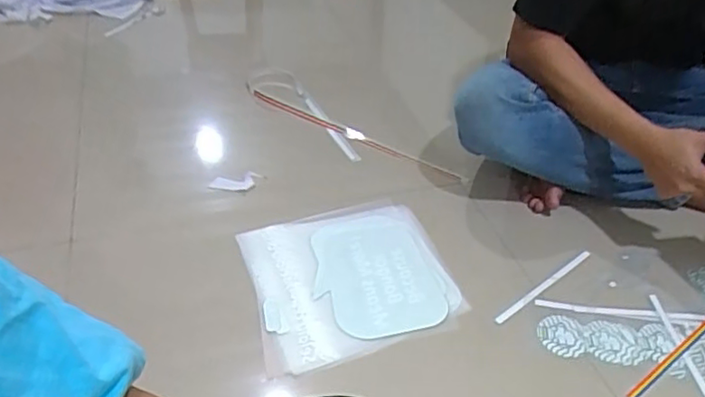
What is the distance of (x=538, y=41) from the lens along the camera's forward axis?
900mm

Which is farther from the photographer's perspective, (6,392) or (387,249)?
(387,249)

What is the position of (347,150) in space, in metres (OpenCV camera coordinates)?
(-0.007, -0.081, 1.048)

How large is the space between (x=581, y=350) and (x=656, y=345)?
0.10 meters

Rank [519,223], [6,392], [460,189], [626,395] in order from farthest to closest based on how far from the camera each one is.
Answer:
[460,189]
[519,223]
[626,395]
[6,392]

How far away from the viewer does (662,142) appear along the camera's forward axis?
853 mm

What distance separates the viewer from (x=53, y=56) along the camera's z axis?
1323mm

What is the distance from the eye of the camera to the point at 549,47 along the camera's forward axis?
2.992 ft

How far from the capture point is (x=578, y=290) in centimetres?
83.3

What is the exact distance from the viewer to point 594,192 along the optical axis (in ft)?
3.11

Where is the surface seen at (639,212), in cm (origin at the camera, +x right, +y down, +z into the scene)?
(47.9, 2.4, 98.8)

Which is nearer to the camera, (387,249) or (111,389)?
(111,389)

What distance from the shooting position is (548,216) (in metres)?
0.96

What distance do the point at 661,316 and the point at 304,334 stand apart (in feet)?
1.56

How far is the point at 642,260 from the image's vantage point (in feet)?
2.90

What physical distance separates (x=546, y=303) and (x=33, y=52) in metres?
1.17

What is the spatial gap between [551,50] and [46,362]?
825 mm

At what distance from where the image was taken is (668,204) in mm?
982

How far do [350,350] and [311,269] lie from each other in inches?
5.87

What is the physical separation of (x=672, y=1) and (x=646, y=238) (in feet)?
1.28

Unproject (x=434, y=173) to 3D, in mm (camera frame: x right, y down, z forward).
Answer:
(147, -45, 1082)

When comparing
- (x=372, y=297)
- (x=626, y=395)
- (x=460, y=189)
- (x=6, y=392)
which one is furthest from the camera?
(x=460, y=189)

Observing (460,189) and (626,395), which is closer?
(626,395)
